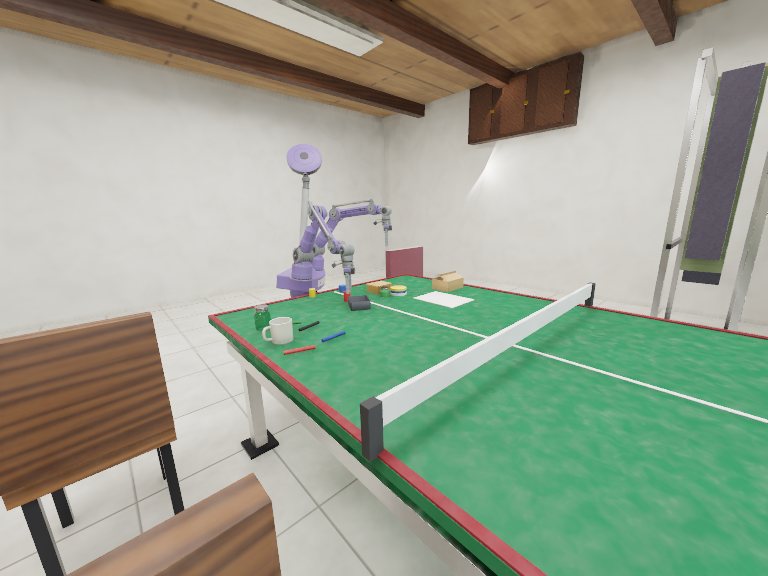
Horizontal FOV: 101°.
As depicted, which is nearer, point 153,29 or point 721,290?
point 153,29

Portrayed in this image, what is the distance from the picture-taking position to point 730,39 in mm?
3200

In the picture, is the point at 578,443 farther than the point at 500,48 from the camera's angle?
No

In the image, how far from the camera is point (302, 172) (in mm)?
2186

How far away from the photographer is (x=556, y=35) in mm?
3743

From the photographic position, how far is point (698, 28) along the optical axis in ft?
10.971

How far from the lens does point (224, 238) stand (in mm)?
5111

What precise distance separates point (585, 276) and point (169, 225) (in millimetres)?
6081

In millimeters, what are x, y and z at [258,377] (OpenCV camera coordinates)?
(-515, 367, 1290)

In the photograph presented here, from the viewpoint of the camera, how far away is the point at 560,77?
4.150 m

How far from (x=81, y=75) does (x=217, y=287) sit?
9.929 ft

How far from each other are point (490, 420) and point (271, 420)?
1646 mm

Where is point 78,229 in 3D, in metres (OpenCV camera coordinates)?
(-3.842, -0.736, 3.955)

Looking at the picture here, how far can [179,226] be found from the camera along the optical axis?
4670 millimetres

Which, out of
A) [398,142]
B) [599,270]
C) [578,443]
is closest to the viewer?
[578,443]

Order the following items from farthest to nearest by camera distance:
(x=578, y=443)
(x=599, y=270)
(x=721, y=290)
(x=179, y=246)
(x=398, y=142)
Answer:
(x=398, y=142) > (x=179, y=246) > (x=599, y=270) > (x=721, y=290) > (x=578, y=443)

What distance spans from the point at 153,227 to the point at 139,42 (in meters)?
2.195

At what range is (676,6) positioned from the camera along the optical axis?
3.248 m

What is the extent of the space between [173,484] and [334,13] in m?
4.128

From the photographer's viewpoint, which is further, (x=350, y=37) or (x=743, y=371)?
(x=350, y=37)

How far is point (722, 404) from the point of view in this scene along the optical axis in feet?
2.759

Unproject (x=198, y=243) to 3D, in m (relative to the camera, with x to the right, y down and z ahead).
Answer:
(-2.874, -0.689, 4.872)

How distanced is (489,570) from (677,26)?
5.382m
